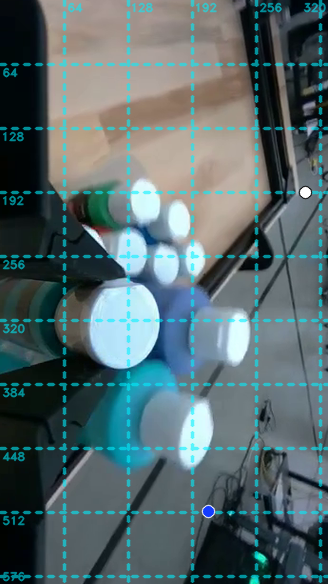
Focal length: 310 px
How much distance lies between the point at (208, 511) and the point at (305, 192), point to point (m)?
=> My estimate is 3.43 m.
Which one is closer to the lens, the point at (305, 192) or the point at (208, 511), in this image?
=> That would be the point at (208, 511).
